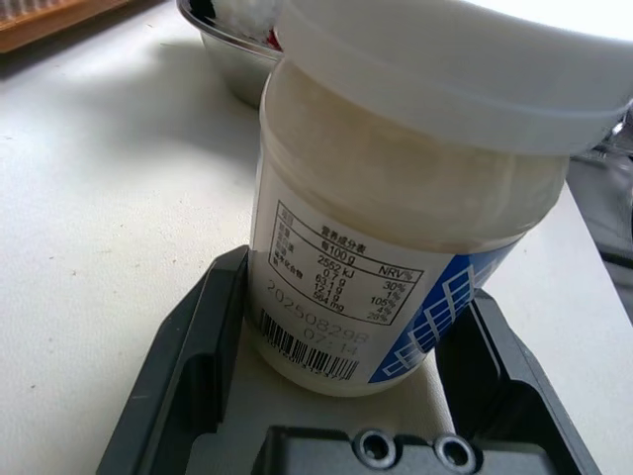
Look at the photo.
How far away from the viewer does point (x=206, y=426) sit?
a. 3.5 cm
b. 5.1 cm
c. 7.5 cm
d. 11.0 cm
c
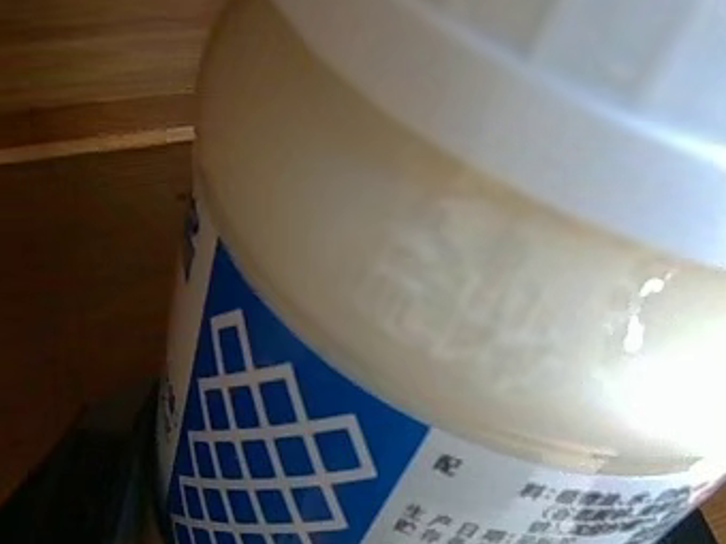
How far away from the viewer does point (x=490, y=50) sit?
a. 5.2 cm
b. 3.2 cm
a
